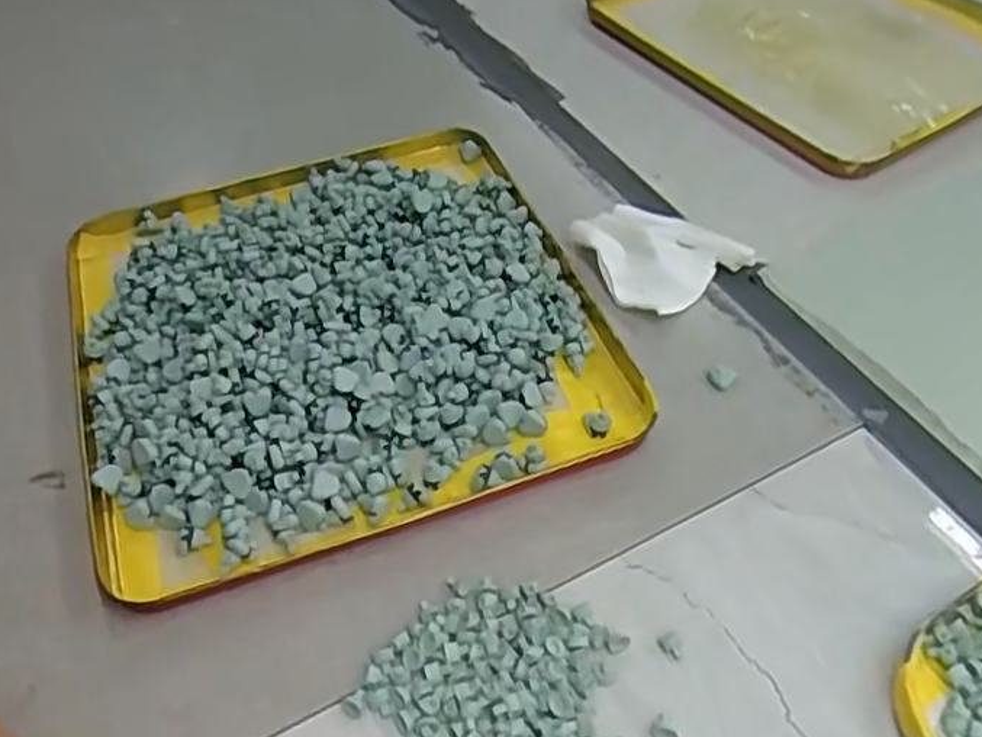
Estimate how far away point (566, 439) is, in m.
0.410
